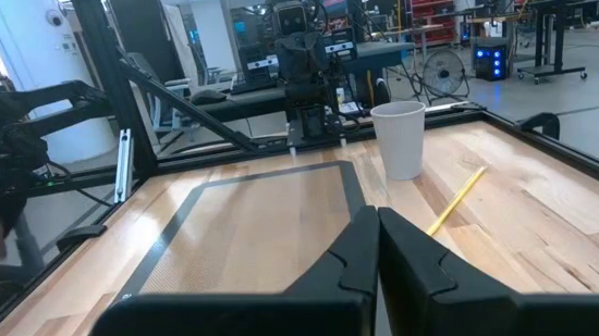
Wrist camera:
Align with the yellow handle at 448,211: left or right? right
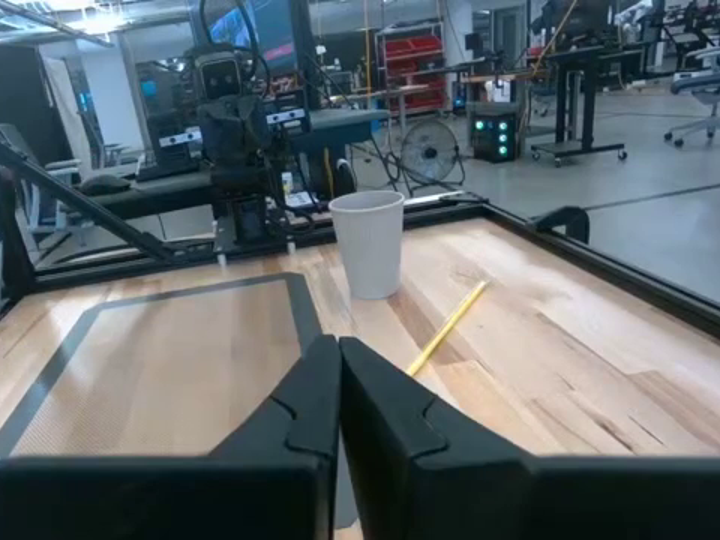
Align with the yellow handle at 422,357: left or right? right
